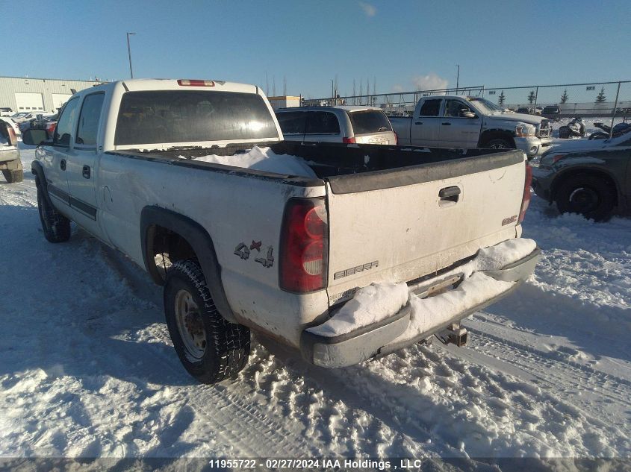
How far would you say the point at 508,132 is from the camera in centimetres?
1189

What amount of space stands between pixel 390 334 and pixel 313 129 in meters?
7.75

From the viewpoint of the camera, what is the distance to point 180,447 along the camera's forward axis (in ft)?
7.82

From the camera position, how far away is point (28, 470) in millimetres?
2238

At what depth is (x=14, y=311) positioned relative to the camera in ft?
13.3

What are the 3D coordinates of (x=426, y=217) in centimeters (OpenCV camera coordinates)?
(65, -11, 255)

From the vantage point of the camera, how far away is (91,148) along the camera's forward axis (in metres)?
4.12

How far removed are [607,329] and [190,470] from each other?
3.45m

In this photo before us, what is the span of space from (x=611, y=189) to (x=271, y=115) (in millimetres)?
5314

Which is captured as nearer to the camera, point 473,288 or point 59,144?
point 473,288

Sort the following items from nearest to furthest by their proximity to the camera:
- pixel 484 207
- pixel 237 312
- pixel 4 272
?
1. pixel 237 312
2. pixel 484 207
3. pixel 4 272

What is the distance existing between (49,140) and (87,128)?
1510 millimetres

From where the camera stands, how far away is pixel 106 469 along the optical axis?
2248 millimetres

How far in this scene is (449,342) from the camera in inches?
121

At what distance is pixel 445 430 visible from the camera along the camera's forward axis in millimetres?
2502

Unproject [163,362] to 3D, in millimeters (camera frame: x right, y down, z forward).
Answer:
(-1137, 948, 3260)

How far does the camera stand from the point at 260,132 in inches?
197

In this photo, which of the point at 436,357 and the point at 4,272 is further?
the point at 4,272

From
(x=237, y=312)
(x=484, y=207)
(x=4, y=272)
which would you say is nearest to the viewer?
(x=237, y=312)

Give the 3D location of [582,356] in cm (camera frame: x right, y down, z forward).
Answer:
(201, 90, 329)

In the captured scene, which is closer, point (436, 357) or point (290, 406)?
point (290, 406)

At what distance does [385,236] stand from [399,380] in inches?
45.4

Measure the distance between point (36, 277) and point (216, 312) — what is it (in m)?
3.32
